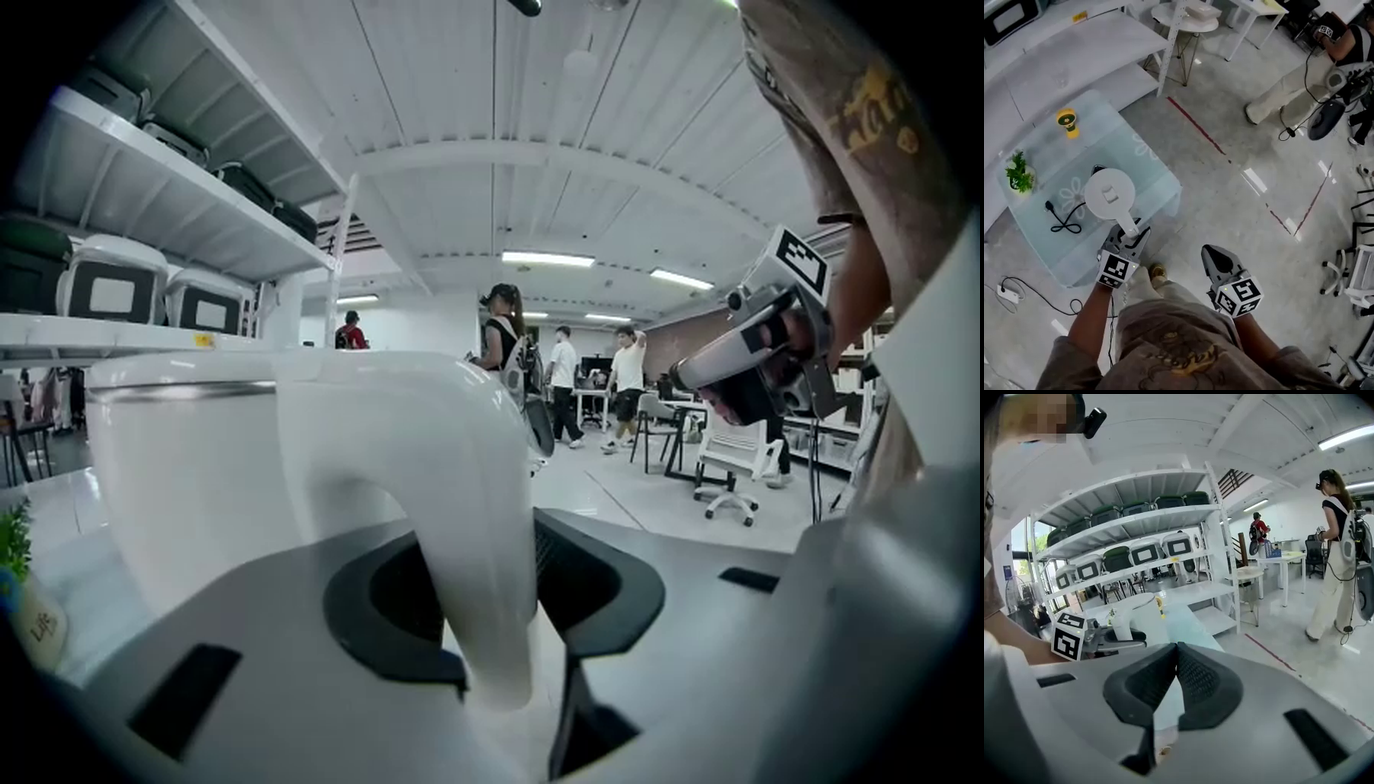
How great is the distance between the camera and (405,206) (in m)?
2.165

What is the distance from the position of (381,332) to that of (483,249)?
2.656m

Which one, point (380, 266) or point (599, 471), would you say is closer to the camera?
point (599, 471)

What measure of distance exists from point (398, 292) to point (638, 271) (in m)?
4.591

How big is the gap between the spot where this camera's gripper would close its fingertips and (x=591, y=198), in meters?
3.046

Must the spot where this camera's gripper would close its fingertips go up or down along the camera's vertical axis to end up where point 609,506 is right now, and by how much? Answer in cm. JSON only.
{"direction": "down", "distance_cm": 80.6}

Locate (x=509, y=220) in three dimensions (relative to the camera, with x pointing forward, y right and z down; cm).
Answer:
(247.5, 22.7, -216.7)

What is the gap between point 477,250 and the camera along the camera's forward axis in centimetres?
319.3

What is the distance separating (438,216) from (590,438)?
3.791m

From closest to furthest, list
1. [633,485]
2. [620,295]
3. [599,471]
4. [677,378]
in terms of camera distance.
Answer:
[677,378]
[633,485]
[599,471]
[620,295]

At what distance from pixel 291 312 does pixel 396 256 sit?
7.754 ft

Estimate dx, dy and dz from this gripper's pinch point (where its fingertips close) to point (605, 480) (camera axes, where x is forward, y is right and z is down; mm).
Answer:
(1885, 1083, 772)

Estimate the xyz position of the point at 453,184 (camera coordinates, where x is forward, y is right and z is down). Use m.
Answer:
(1.891, -0.380, -2.164)

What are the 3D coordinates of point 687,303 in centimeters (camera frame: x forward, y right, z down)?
(407.6, 438.5, -201.2)

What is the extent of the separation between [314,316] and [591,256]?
18.043 feet

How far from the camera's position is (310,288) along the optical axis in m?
3.632

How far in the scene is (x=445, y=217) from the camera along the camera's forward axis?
243.8 cm

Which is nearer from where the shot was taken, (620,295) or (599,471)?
(599,471)

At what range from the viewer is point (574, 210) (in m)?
2.191

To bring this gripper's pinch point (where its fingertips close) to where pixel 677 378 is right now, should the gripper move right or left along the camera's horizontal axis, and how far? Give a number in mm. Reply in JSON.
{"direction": "right", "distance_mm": 149}

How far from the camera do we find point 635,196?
5.833ft

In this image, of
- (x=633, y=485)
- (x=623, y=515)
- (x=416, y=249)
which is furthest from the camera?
(x=416, y=249)

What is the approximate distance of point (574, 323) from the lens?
4902 mm

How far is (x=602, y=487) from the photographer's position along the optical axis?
1.851 m

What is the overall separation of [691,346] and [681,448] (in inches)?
134.45

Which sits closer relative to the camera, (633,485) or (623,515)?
(623,515)

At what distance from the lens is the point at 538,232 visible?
2705 mm
